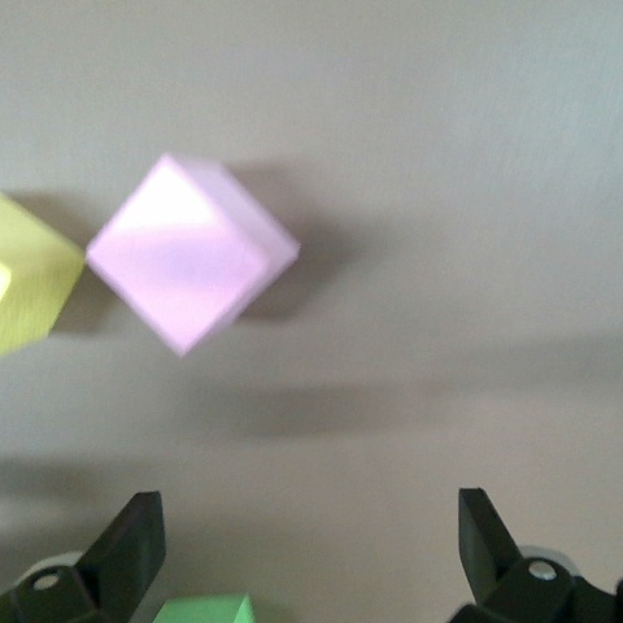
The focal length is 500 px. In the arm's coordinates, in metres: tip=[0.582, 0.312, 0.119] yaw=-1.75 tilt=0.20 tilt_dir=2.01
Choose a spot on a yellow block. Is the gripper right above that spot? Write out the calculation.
Yellow block: pixel (3, 273)
Where the gripper would land: (360, 369)
Gap right in the image: about -0.159 m
Gap up in the image: about 0.063 m
Image right, in the arm's axes = (cos(yaw), sin(yaw)) = (cos(-1.75), sin(-1.75)) = (-0.178, -0.984)
Image up, in the arm's axes = (-sin(yaw), cos(yaw)) = (0.984, -0.178)
Move = gap right * image right + gap up * image up = -0.159 * (-0.178, -0.984) + 0.063 * (0.984, -0.178) = (0.090, 0.145) m
Goal = tip + move = (0.582, 0.312) + (0.090, 0.145) = (0.672, 0.457) m
Length of the move = sqrt(0.090^2 + 0.145^2) = 0.171 m
Lined up (within 0.02 m)? 0.171 >= 0.02, so no
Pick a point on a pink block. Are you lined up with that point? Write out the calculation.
Pink block: pixel (191, 249)
Where the gripper would land: (360, 369)
Gap right in the image: about -0.064 m
Gap up in the image: about 0.074 m
Image right, in the arm's axes = (cos(yaw), sin(yaw)) = (cos(-1.75), sin(-1.75)) = (-0.178, -0.984)
Image up, in the arm's axes = (-sin(yaw), cos(yaw)) = (0.984, -0.178)
Move = gap right * image right + gap up * image up = -0.064 * (-0.178, -0.984) + 0.074 * (0.984, -0.178) = (0.084, 0.050) m
Goal = tip + move = (0.582, 0.312) + (0.084, 0.050) = (0.666, 0.362) m
Length of the move = sqrt(0.084^2 + 0.050^2) = 0.098 m
Lined up (within 0.02 m)? 0.098 >= 0.02, so no
